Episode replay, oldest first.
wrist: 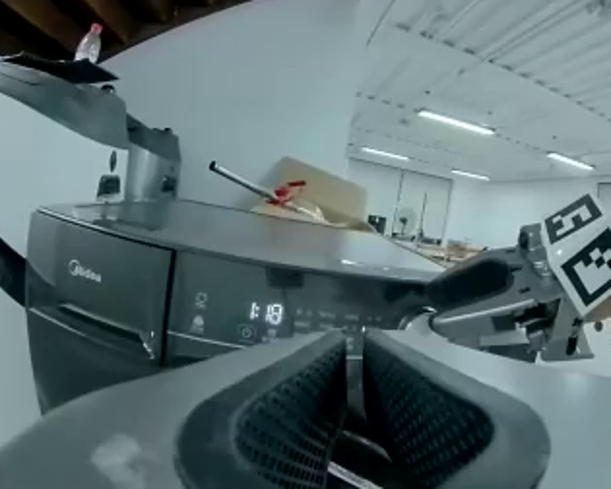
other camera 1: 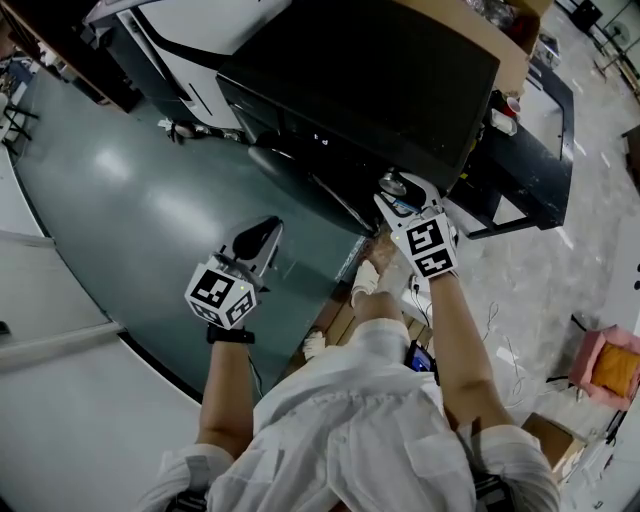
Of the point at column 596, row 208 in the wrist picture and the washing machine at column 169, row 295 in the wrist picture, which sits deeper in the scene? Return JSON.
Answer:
{"estimate": "washing machine at column 169, row 295 in the wrist picture"}
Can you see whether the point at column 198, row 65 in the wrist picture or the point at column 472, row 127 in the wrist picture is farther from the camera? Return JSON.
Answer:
{"estimate": "point at column 472, row 127 in the wrist picture"}
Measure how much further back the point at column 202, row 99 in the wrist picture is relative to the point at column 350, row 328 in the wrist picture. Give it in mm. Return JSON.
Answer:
{"estimate_mm": 1190}
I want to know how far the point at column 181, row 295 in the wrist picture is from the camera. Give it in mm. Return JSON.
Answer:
{"estimate_mm": 301}
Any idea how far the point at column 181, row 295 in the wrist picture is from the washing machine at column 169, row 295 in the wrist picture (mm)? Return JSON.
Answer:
{"estimate_mm": 13}
